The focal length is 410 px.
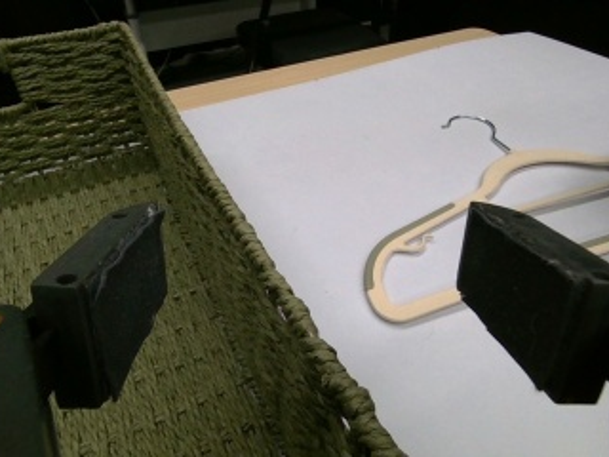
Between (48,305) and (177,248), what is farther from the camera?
(177,248)

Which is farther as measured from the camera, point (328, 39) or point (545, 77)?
point (328, 39)

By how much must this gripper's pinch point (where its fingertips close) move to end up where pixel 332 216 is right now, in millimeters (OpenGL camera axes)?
(17, 12, -227)

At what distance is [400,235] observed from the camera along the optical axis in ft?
1.065

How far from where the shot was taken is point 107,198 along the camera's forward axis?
33.8 centimetres

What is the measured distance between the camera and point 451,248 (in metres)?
0.317

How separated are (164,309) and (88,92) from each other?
0.204 metres

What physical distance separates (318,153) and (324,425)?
312 millimetres

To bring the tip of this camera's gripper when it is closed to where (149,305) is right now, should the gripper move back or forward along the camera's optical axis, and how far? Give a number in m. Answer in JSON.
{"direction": "back", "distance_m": 0.018}

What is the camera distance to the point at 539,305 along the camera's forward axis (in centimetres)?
8.1

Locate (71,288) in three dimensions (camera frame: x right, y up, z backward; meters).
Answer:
(-0.038, -0.010, -0.066)

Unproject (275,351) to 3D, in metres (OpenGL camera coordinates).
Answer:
(-0.011, -0.046, -0.153)

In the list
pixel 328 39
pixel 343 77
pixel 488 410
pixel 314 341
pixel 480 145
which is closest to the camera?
pixel 314 341

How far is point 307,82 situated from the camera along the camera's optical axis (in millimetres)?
524

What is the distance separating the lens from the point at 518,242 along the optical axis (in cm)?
8.7

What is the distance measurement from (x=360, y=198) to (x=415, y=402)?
6.93 inches

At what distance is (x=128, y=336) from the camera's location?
0.082 metres

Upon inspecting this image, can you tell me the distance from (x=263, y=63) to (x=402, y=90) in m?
0.805

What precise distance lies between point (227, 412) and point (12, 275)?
18.5 centimetres

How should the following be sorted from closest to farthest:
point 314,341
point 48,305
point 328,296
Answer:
point 48,305 → point 314,341 → point 328,296

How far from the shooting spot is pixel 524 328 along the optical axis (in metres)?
0.086

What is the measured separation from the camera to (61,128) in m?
0.344

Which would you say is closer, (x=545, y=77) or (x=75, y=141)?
(x=75, y=141)

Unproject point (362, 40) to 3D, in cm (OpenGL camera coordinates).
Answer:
(17.4, 56.5, -125.0)

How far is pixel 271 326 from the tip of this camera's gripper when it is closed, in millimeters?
53

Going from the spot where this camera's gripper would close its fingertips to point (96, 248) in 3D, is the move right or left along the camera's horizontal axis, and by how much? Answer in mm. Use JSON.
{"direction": "left", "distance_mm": 46}

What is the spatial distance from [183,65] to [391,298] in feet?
6.309
